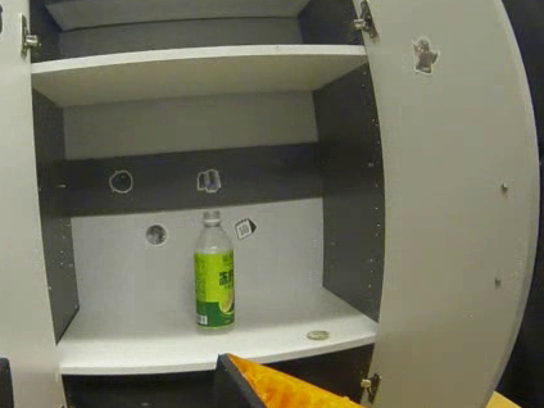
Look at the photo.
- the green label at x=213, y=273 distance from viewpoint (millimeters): 632
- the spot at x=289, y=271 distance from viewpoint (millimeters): 869
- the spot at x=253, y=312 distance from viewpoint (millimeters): 748
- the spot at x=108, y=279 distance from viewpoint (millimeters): 759
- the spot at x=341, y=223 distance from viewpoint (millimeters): 776
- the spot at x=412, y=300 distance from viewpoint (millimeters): 530
